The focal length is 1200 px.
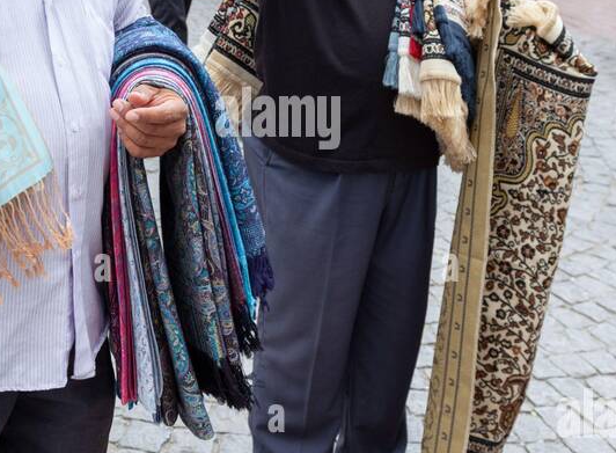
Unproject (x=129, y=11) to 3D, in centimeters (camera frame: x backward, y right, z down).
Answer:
(-228, -34, -41)

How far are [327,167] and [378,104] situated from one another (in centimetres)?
21

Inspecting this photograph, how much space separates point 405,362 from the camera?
135 inches

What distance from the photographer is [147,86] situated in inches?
80.0

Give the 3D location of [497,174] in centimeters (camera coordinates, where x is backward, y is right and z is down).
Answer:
(-311, 49, -14)

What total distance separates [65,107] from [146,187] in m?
0.21

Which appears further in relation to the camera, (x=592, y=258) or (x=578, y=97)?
(x=592, y=258)

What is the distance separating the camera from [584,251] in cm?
573

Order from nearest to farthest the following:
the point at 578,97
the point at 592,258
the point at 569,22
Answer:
1. the point at 578,97
2. the point at 592,258
3. the point at 569,22

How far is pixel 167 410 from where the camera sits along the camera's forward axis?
89.3 inches

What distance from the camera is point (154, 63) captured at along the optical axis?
6.90 ft

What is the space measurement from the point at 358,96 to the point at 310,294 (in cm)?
54

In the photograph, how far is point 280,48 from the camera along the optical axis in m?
3.16

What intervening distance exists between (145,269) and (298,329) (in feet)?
3.77

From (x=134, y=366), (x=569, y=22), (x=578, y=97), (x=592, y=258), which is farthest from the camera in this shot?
(x=569, y=22)

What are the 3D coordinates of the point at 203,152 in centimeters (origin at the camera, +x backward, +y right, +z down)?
(-218, -19, -14)

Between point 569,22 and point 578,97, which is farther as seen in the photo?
point 569,22

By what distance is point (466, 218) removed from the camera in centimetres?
312

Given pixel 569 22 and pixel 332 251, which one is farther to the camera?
pixel 569 22

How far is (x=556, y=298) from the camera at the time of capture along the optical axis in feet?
17.2

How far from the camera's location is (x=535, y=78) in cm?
303

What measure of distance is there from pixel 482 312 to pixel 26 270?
146 cm

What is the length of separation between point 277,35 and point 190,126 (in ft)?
3.47
